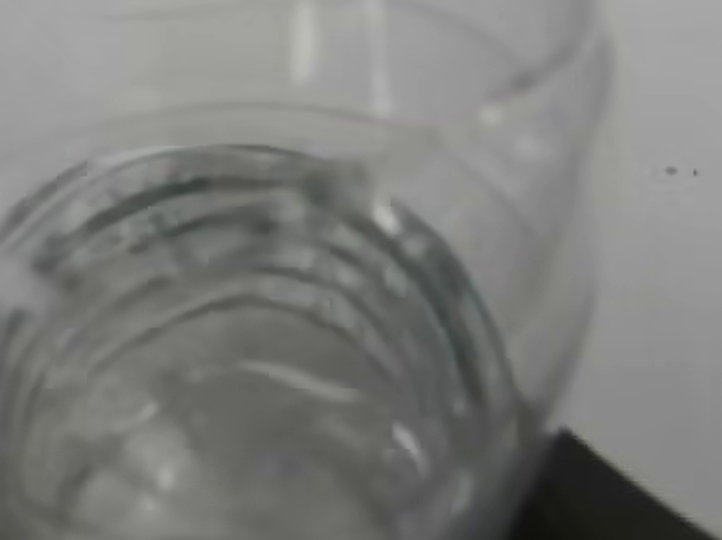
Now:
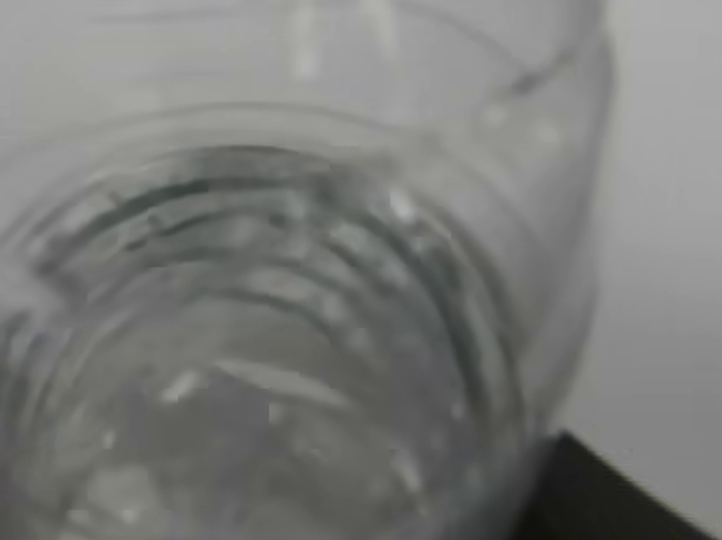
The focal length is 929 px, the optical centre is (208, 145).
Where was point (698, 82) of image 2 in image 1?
out of view
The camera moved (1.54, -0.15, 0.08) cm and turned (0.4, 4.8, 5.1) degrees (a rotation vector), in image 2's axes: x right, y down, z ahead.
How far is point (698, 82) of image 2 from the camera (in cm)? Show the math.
In image 1: out of view, so can't triangulate
Depth by eye ≈ 24.9 cm
